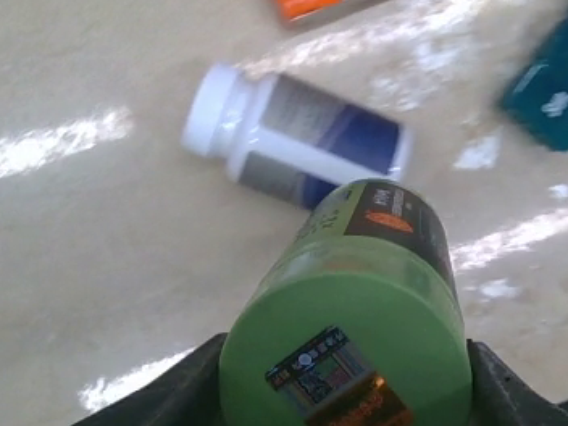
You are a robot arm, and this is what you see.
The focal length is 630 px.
How much distance separates the camera from the spot at column 423, row 18 in millimeters? -> 296 mm.
How much distance separates the camera from the spot at column 54, row 278 in millimeters? -> 302 mm.
How much distance separates the camera from the spot at column 442, row 207 in millimeters? -> 303 mm.
How much distance separates the camera from the spot at column 381, row 423 in millimeters? -> 118 mm.
How much distance separates the camera from the spot at column 154, row 121 in millimeters? -> 297 mm.
How much distance separates the camera from the spot at column 446, row 288 in millimeters? -> 130 mm.
